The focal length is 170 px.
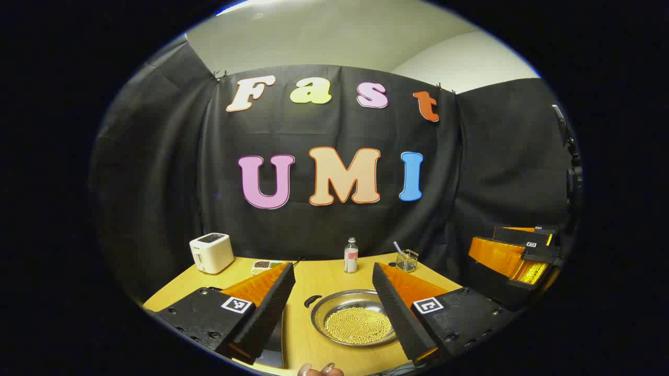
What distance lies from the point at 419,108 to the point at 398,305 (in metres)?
1.120

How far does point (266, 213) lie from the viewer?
2.619ft

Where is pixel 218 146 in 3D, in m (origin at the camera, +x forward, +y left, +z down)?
(0.760, 0.661, -0.288)

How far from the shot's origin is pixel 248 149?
2.541 ft

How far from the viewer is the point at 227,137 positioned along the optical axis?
2.508 feet

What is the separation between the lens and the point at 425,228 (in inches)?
33.60

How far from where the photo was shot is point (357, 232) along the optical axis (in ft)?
2.723

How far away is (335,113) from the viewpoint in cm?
78.8

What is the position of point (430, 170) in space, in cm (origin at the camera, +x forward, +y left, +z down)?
(83.2, -54.6, -13.1)

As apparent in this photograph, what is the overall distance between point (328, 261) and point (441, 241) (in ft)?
2.409

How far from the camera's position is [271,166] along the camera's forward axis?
78.4 centimetres

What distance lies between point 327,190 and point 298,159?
224 millimetres

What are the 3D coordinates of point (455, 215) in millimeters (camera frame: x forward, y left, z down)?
(832, -754, 175)

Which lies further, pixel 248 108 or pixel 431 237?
pixel 431 237

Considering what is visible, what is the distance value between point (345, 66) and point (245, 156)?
90.4 centimetres

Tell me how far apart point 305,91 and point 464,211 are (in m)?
1.217

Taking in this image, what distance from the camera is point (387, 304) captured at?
0.091 meters

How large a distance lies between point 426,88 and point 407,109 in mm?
336

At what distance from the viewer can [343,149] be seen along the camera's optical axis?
31.73 inches
